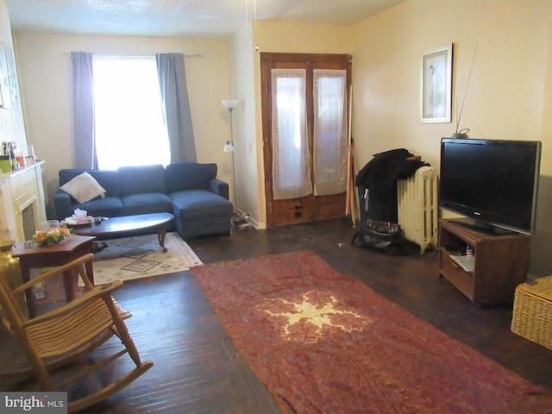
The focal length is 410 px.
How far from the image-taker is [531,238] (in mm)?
3205

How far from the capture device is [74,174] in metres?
5.26

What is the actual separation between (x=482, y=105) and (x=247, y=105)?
9.52ft

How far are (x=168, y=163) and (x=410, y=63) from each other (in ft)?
11.6

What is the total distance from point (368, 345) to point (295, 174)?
10.6 ft

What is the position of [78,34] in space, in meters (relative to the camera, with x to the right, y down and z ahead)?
(-2.58, -2.27, 5.38)

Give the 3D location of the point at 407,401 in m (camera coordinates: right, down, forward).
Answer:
(0.64, 0.95, 2.01)

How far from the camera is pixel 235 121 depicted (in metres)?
6.01

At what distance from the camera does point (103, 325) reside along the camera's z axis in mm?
2160

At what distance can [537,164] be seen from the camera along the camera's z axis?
8.79ft

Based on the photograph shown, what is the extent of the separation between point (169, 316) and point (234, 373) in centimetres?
87

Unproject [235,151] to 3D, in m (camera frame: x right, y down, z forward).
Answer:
(-0.60, -0.84, 6.17)

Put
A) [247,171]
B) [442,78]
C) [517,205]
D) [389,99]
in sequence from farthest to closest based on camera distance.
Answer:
[247,171]
[389,99]
[442,78]
[517,205]

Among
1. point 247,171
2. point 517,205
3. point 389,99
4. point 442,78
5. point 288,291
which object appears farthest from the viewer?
point 247,171

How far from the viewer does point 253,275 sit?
3.71 meters

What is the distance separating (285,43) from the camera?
202 inches

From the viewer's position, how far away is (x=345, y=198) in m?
5.84

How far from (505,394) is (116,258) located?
370cm

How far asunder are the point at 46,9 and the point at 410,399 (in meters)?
4.83

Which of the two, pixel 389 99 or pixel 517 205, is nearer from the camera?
pixel 517 205

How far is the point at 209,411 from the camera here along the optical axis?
1.98 meters

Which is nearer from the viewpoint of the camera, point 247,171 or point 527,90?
point 527,90

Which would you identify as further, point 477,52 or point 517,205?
point 477,52
